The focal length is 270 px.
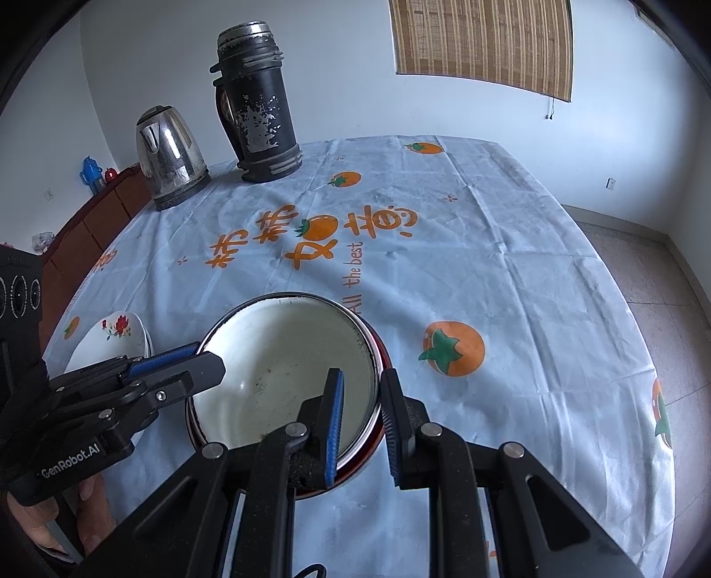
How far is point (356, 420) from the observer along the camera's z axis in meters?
0.122

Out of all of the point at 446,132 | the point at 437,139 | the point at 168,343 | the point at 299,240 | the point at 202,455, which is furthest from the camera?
the point at 446,132

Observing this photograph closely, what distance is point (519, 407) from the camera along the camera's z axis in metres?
0.170

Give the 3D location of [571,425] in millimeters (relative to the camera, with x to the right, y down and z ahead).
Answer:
(168, 94, 150)

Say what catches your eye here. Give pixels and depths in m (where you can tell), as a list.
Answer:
- flowered plate (113, 338)
- persimmon-print tablecloth (489, 267): 0.265 m
- kettle (169, 156): 0.427 m

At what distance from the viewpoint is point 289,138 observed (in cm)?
43.3

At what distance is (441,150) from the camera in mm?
500

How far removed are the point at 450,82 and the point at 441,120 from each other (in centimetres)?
27.5

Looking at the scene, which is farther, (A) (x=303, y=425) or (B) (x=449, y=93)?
(B) (x=449, y=93)

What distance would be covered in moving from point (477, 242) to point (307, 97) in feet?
5.356

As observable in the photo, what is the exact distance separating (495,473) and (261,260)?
0.309 m

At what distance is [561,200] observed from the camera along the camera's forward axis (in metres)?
1.549

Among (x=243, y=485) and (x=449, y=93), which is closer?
(x=243, y=485)

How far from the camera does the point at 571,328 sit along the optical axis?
0.205 meters

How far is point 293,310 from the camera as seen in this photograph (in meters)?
0.163

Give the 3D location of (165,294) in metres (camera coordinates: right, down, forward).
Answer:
(-0.251, -0.015, 0.293)

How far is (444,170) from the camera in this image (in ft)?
1.404

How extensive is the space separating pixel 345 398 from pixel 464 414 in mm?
97
